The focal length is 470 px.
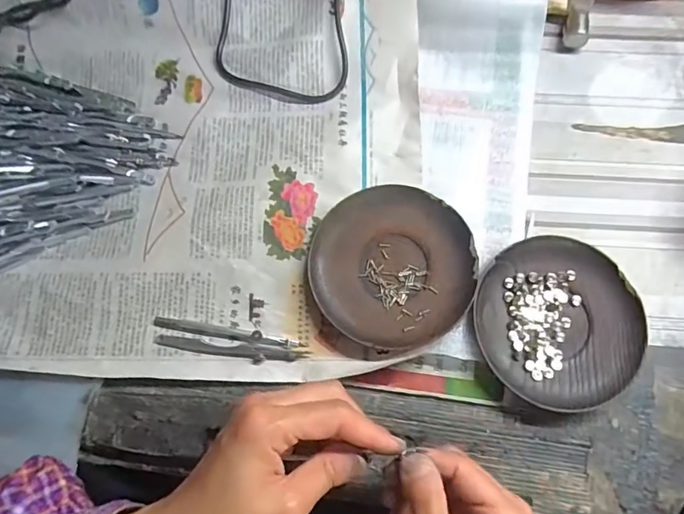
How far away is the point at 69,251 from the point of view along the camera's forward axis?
0.36 meters

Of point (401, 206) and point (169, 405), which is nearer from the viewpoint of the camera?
point (169, 405)

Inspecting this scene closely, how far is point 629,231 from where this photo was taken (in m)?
0.36

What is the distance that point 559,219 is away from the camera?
361mm

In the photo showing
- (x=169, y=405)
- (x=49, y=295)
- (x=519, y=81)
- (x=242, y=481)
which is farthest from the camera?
(x=519, y=81)

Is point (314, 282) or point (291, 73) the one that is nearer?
point (314, 282)

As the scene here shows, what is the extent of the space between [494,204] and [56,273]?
0.33 m

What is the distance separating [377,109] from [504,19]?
5.00 inches

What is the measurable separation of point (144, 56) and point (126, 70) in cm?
1.9

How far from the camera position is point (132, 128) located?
380 mm

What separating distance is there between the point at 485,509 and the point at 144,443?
0.21 metres

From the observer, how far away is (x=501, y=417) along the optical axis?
1.074 ft

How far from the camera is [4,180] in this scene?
14.25 inches

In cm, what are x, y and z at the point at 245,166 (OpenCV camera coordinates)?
(-7.6, -7.1, 37.2)

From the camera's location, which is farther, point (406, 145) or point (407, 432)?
point (406, 145)

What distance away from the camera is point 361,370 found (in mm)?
325

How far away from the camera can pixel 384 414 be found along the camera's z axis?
33.0 cm

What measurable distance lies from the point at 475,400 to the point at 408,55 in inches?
10.57

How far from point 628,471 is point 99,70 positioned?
0.50 metres

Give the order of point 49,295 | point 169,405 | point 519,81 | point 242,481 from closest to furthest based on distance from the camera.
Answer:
1. point 242,481
2. point 169,405
3. point 49,295
4. point 519,81

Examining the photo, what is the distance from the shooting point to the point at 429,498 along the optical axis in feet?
0.80

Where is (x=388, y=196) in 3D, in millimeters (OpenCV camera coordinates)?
(35, -45, 350)

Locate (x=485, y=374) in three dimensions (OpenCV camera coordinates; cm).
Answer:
(10.1, 8.3, 33.3)
